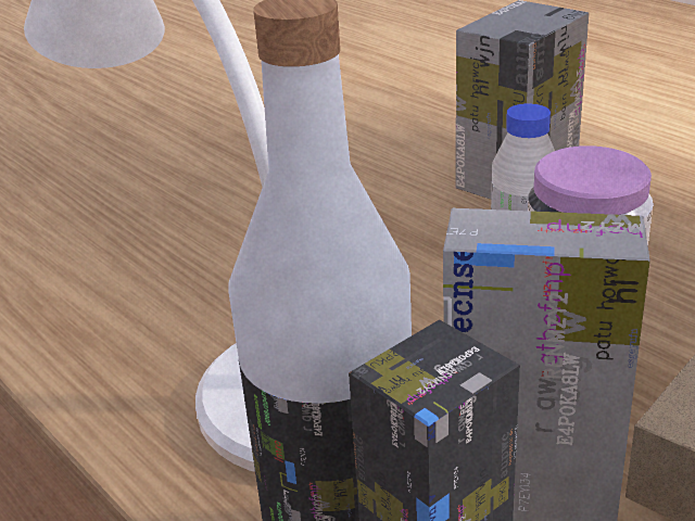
* **estimated 3D distance, the box @ (x=560, y=342) to the bottle @ (x=310, y=276):** 13.2 centimetres.
* **the bottle @ (x=310, y=276) camera distance:** 36.7 centimetres.
* **3D distance between the surface at (x=323, y=326) and the surface at (x=572, y=460):** 17.1 centimetres.
* **farther-by the surface at (x=560, y=67) vs the surface at (x=374, y=237):** 41.9 centimetres.
* **the surface at (x=323, y=326) z-depth:** 36.9 centimetres.
* **which nearer the box @ (x=560, y=342) or the surface at (x=190, y=80):** The box @ (x=560, y=342).
* **distant one of the surface at (x=552, y=167), the surface at (x=621, y=281):** The surface at (x=552, y=167).
